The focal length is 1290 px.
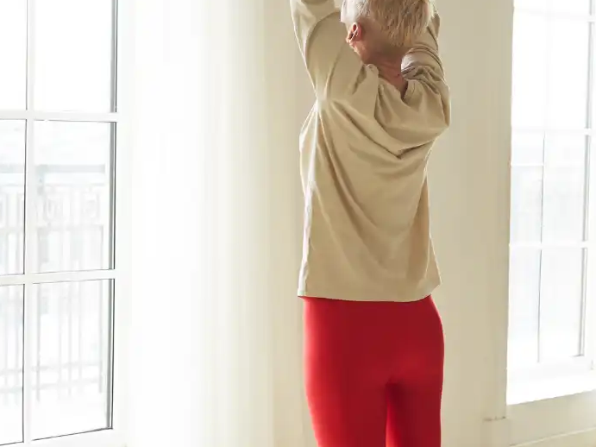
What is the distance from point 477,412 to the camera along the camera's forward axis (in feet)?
15.2

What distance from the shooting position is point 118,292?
145 inches

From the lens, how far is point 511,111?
4.87 meters

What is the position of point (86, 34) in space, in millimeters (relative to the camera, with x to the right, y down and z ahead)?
(-602, -539, 3649)

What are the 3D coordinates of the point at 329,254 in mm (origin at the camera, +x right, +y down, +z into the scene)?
(57, 57, 2406)

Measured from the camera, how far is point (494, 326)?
4637 millimetres

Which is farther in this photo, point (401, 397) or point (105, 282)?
point (105, 282)

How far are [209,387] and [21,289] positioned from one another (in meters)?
0.58

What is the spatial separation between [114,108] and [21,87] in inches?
12.2

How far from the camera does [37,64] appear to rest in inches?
139

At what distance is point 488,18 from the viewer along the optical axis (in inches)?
181

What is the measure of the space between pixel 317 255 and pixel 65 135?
4.60 feet

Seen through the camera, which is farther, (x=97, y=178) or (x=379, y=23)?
(x=97, y=178)

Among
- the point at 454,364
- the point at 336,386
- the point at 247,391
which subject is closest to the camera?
the point at 336,386

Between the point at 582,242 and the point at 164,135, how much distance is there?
7.86ft

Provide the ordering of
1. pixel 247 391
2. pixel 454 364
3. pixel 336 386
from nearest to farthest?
1. pixel 336 386
2. pixel 247 391
3. pixel 454 364

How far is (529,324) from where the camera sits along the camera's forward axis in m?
5.21

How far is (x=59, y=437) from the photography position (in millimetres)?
3584

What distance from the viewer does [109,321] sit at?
146 inches

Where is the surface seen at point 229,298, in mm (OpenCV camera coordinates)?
(-190, 207, 3557)

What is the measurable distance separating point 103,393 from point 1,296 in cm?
47

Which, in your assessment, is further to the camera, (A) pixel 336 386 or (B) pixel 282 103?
(B) pixel 282 103

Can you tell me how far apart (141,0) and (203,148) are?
0.46 m
